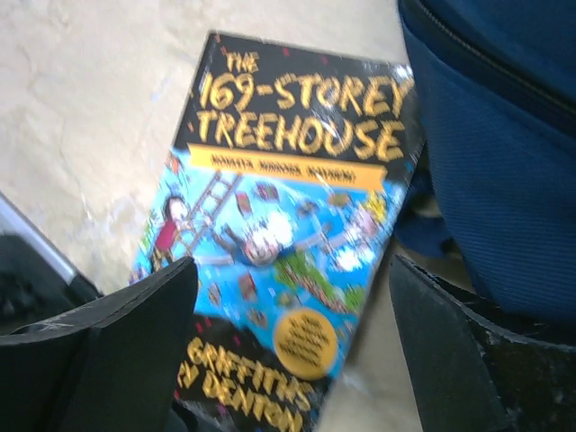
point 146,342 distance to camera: 0.098 m
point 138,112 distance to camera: 0.229 m
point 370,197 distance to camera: 0.166 m
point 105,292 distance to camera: 0.233 m
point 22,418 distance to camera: 0.059 m
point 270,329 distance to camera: 0.178 m
